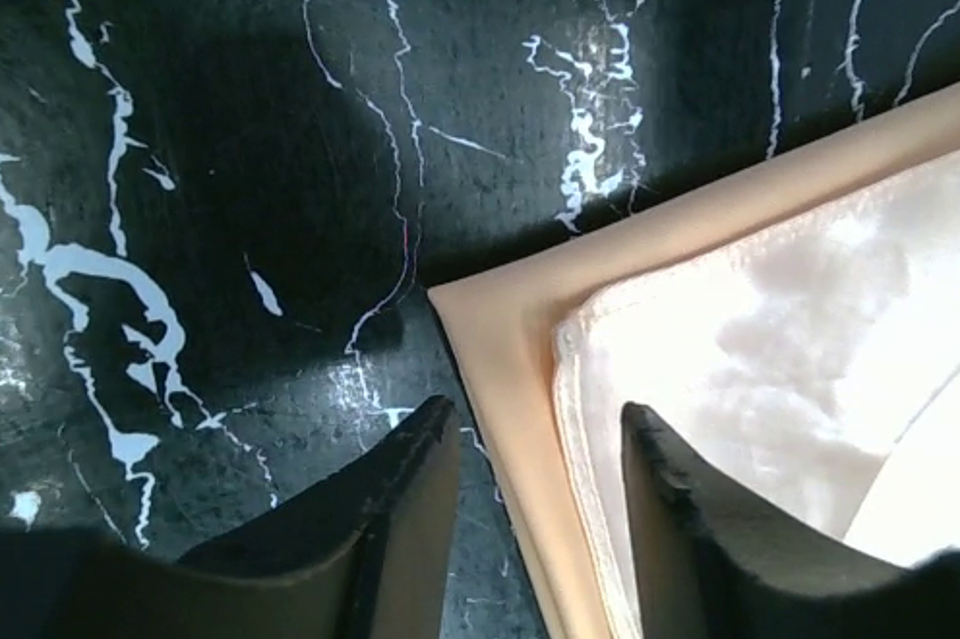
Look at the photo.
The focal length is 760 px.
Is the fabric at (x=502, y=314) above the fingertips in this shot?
Yes.
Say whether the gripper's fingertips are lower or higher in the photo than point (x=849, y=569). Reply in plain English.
The gripper's fingertips are higher in the photo.
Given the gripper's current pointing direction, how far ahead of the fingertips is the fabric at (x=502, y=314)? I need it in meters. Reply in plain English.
Counting only the direction the gripper points, the fabric at (x=502, y=314) is ahead of the jaw tips by 0.021 m.
